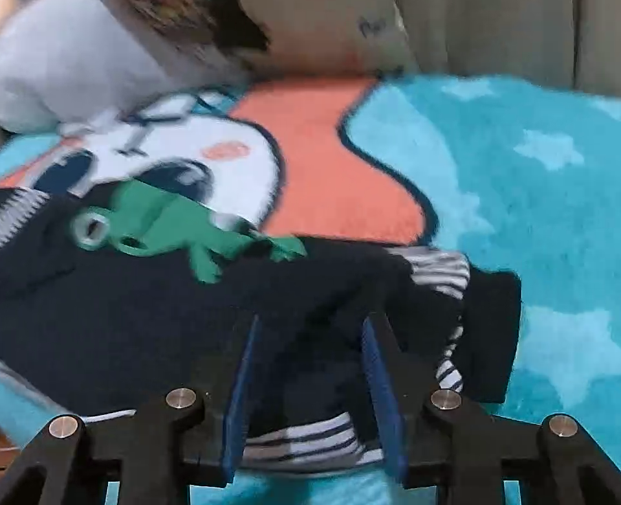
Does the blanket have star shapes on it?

Yes, it does.

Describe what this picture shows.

A two-jawed gripper is held over a dark garment with striped trim and a green animal design, lying on a bright blue blanket with a cartoon character.

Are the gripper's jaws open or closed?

Open

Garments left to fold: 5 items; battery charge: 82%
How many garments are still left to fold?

There are 5 items left to fold.

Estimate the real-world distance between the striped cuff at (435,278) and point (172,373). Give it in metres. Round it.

0.12

